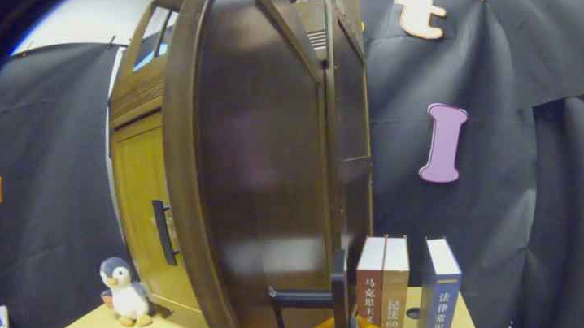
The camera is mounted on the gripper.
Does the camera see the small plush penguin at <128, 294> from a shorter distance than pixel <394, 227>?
Yes.
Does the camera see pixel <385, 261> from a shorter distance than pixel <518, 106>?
Yes.
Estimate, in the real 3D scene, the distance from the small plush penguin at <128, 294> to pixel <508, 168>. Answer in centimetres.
133.1
